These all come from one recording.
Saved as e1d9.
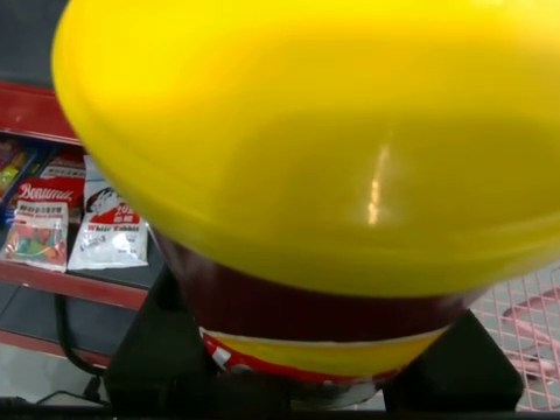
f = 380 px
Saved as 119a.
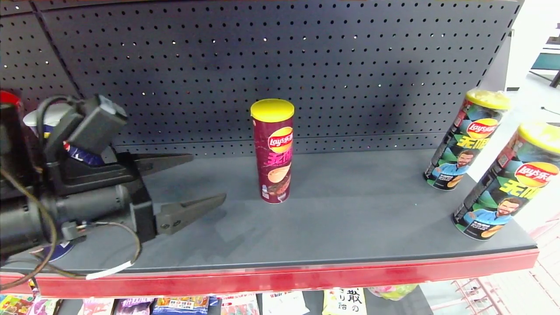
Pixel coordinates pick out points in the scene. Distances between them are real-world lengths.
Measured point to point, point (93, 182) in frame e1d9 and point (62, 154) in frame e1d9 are 149 mm apart.
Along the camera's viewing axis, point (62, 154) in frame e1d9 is 752 mm out.
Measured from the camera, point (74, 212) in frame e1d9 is 658 mm away.
